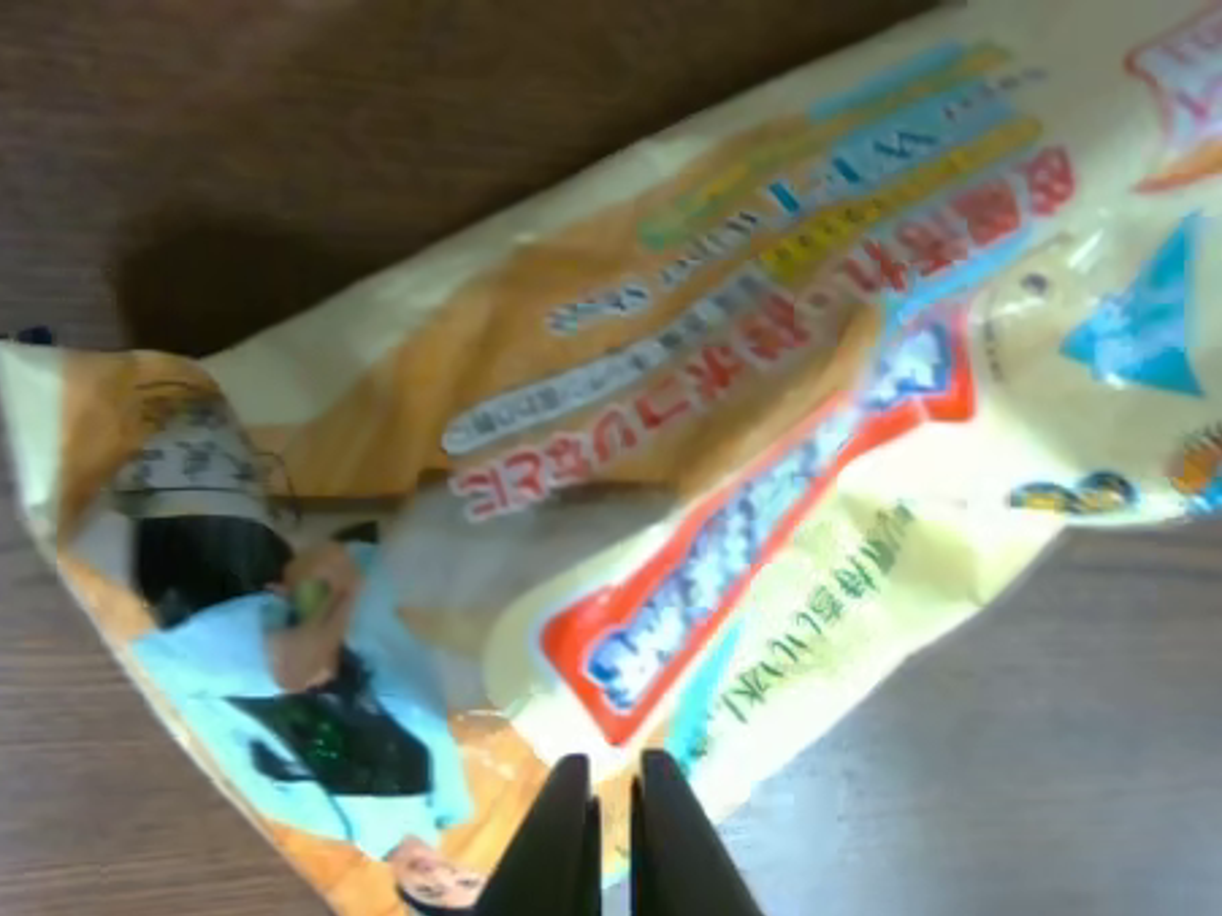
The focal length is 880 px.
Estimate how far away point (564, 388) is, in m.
0.115
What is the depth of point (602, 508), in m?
0.110
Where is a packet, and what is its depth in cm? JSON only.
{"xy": [575, 502], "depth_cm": 11.1}
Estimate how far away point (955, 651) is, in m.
0.200
